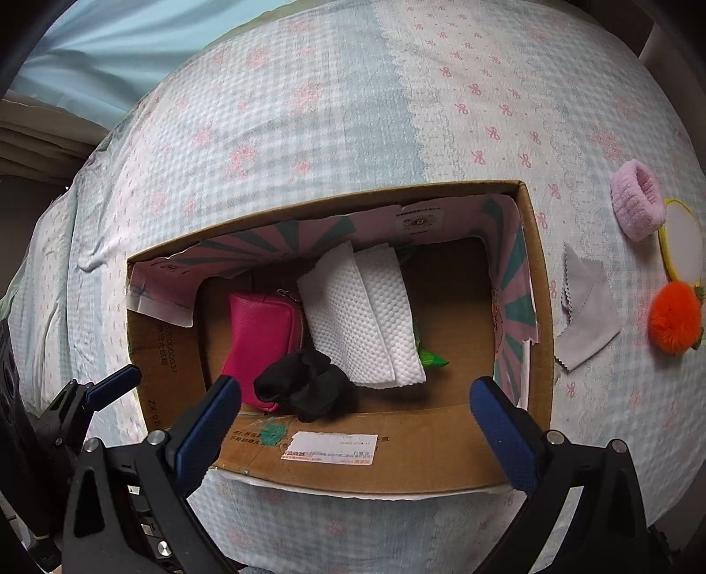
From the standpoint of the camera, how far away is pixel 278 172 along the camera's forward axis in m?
0.255

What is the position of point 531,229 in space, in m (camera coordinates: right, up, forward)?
(0.088, 0.037, 0.109)

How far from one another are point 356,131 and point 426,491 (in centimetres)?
30.2

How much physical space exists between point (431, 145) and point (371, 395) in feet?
0.769

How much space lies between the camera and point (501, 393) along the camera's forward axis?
9.1 cm

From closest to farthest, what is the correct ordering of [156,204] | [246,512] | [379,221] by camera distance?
1. [379,221]
2. [246,512]
3. [156,204]

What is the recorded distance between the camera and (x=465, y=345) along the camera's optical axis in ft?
0.666

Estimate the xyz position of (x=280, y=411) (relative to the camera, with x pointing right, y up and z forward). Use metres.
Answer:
(-0.067, -0.100, 0.229)

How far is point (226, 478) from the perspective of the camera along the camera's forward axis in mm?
268

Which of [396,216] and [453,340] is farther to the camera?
[453,340]

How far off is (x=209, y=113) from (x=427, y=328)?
0.424m

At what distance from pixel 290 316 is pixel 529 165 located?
257 millimetres

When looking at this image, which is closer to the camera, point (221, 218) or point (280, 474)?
point (280, 474)

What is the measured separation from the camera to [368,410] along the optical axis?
22.4cm

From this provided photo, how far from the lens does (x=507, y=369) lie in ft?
0.522

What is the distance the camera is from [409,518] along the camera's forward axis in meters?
0.209

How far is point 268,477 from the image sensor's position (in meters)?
0.145

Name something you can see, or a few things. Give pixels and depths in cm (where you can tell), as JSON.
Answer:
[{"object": "green packet", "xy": [430, 356], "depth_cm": 19.0}, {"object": "pale blue gingham bedspread", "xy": [309, 133], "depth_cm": 24.5}, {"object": "orange pompom", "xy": [673, 325]}, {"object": "pink fuzzy hair tie", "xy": [637, 205]}, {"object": "folded white textured cloth", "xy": [362, 318], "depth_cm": 17.6}]
